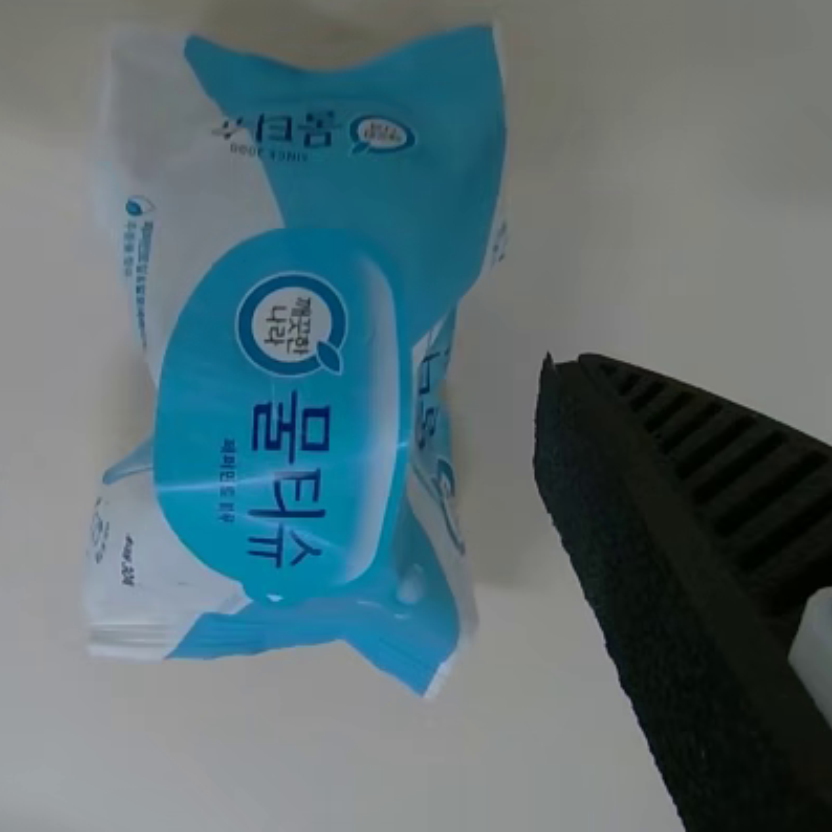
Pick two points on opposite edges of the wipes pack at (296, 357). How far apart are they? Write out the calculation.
True span ≈ 12.8 cm
Endpoints: (290, 646), (302, 69)
Span in pixels = sqrt((302 - 290)^2 + (646 - 69)^2) = 577 px
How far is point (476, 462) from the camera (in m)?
0.213
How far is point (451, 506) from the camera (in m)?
0.192
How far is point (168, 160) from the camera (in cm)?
15.9
